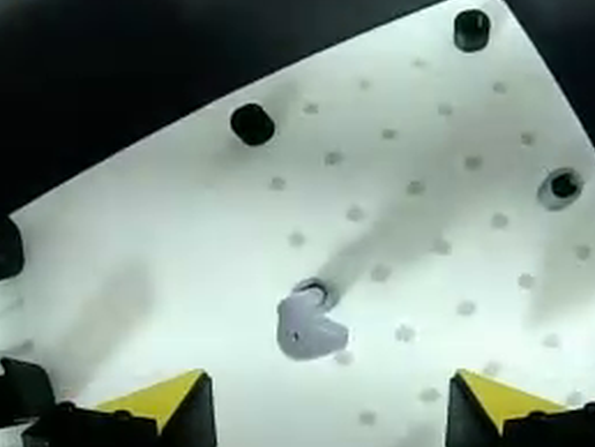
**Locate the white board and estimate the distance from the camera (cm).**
column 420, row 176, 15.2 cm

